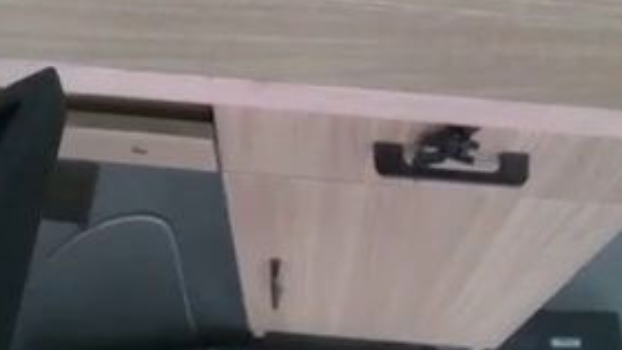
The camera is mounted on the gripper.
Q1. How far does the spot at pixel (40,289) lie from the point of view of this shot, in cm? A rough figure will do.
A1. The spot at pixel (40,289) sits about 106cm away.

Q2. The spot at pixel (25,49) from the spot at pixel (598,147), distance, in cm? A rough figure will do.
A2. It's about 37cm.

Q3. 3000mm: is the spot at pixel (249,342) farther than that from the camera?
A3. No

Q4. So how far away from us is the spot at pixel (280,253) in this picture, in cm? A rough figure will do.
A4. 71cm or so.

